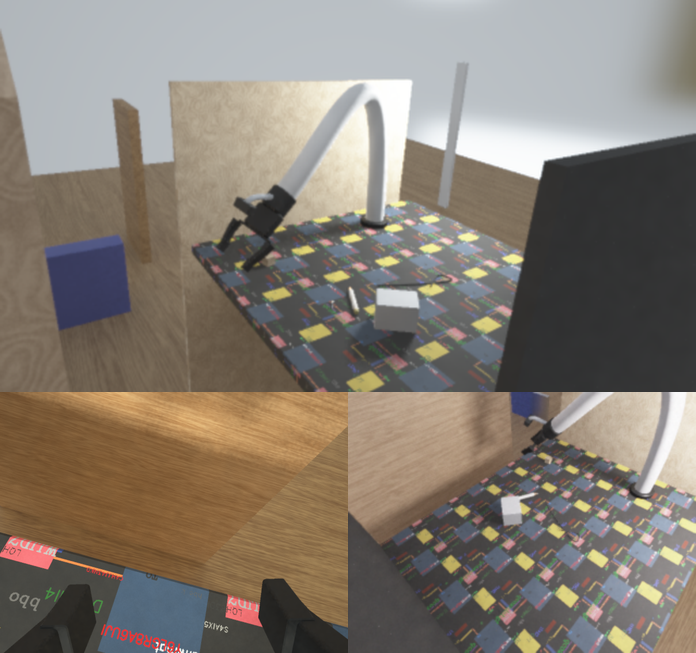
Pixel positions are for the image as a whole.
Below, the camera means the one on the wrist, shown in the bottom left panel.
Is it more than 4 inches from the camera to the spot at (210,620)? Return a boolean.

true

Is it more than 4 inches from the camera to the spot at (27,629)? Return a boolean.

true

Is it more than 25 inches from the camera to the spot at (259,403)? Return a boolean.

false

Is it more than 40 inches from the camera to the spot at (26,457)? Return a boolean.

false

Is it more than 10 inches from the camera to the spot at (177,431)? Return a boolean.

true

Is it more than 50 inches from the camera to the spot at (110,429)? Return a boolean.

false

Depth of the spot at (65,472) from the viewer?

28.5 inches

